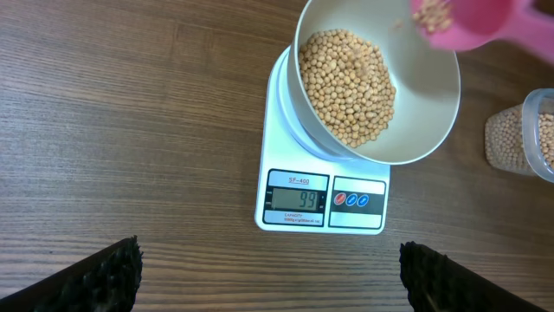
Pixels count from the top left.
Pixel (510,248) is how far from pixel (438,250)? I need it in centimetres. Reply in plain English. Measured in 3D, the distance from pixel (438,250) to pixel (510,248) is 13.2 cm.
Depth check: which is nearer the camera, pixel (510,248) or pixel (416,15)? Reply in plain English. From the camera's viewpoint, the closer of pixel (510,248) and pixel (416,15) is pixel (416,15).
Is it more than 70 cm from the camera to pixel (223,133)? No.
At what distance from the camera does pixel (541,212) appear? I need it in centimetres. Reply in plain English. Relative to the camera, pixel (541,212) sits at a depth of 42.5 cm.
I'd like the distance from the camera to pixel (438,250). I need it in centimetres. Reply in plain English. By my estimate, pixel (438,250) is 35.8 cm from the camera.
Estimate the camera's range to pixel (330,204). I need it in centimetres. Reply in plain English. The camera sees pixel (330,204) at a depth of 30.0 cm.
